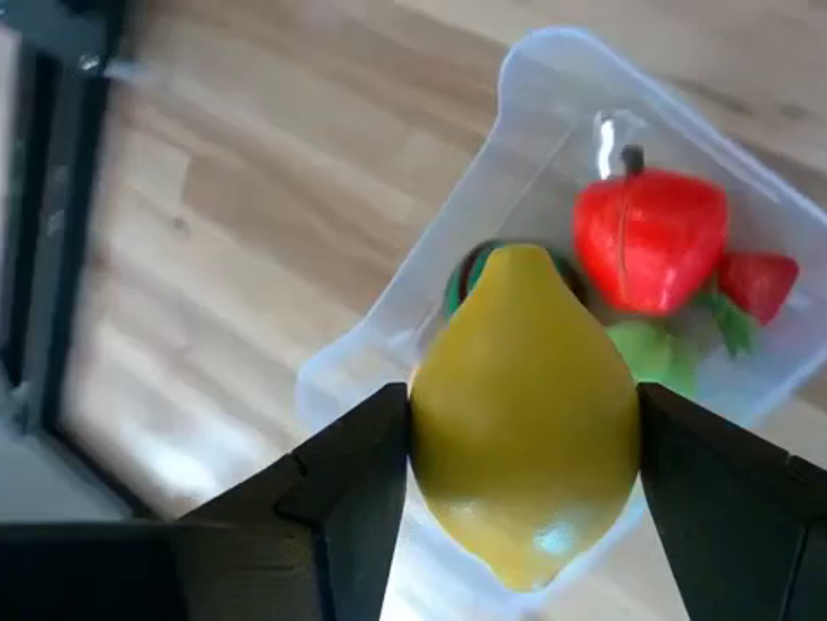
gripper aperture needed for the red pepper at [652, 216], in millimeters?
55mm.
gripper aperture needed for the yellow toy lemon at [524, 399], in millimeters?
43mm.
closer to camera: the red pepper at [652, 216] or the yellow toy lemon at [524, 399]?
The yellow toy lemon.
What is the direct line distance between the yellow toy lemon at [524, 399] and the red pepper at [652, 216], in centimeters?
12.7cm.
